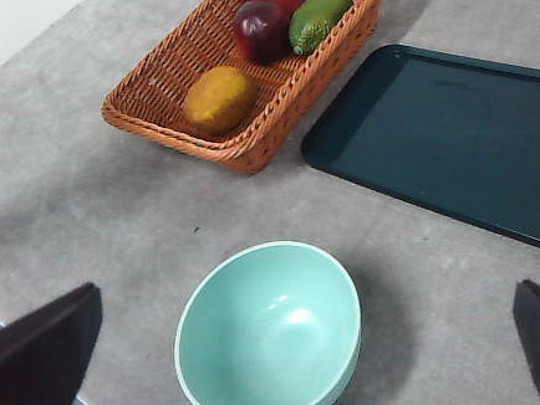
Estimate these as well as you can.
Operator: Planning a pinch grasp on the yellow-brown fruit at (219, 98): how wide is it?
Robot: 70 millimeters.
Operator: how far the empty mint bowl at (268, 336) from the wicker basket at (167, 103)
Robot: 290 millimeters.
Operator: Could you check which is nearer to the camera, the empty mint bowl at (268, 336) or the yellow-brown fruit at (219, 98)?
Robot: The empty mint bowl.
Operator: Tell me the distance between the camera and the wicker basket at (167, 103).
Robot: 579 millimeters.
